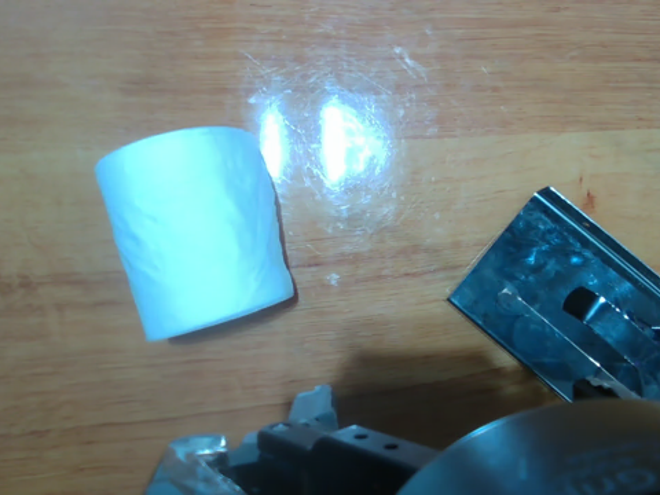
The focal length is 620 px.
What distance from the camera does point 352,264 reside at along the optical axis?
0.428 metres

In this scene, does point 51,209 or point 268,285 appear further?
point 51,209

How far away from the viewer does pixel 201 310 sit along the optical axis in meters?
0.348

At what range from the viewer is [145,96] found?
1.405 feet

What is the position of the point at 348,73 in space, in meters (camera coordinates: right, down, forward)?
(0.013, -0.118, 0.425)

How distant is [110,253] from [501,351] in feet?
0.908

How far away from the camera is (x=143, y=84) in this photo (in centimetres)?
42.8

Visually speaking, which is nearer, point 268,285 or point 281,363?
point 268,285

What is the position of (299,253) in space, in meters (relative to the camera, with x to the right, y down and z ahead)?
(-0.021, 0.004, 0.429)

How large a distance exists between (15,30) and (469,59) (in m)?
0.308

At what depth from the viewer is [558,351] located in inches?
16.43

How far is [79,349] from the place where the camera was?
1.423 feet

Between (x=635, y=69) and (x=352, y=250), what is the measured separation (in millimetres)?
228

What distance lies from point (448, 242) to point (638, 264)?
12.6 cm

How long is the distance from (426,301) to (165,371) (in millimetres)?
187

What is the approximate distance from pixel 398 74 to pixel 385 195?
0.082 metres

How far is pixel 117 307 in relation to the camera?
17.03 inches

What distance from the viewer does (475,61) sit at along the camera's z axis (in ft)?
1.386

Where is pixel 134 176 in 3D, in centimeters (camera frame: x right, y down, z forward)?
(-10.8, -3.9, 34.5)

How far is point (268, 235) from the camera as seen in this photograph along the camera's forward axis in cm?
37.5
